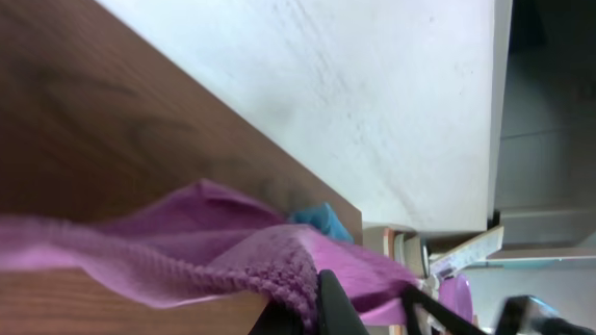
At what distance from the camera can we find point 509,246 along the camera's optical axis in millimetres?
1813

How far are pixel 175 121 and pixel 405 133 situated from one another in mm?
419

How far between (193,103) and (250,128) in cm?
12.4

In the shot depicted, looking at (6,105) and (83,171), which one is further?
(83,171)

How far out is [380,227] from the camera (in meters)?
1.26

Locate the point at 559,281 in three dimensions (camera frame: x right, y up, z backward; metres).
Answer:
(1.907, -0.833, -2.391)

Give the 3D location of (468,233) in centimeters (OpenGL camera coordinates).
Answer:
(71.1, -27.5, -138.3)

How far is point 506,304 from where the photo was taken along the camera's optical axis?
29.6 cm

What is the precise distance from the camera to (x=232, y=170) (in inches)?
18.82

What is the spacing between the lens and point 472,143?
679mm

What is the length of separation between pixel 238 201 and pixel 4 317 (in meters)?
0.27

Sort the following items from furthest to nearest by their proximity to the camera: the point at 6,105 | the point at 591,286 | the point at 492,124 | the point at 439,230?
the point at 591,286
the point at 439,230
the point at 492,124
the point at 6,105

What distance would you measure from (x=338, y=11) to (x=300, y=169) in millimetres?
354

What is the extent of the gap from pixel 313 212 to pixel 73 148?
382 millimetres

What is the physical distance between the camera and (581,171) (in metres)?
0.90

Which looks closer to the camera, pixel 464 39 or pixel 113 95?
pixel 113 95

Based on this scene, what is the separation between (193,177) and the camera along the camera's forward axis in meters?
0.41

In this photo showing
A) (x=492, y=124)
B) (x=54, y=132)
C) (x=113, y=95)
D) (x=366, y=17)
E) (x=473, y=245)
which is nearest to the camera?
(x=54, y=132)

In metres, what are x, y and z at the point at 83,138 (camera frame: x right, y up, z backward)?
(-0.185, 0.025, -0.294)

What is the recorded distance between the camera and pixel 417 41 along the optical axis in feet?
1.40

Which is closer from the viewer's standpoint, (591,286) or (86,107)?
(86,107)

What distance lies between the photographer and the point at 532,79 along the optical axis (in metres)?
0.55

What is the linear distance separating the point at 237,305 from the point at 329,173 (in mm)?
402
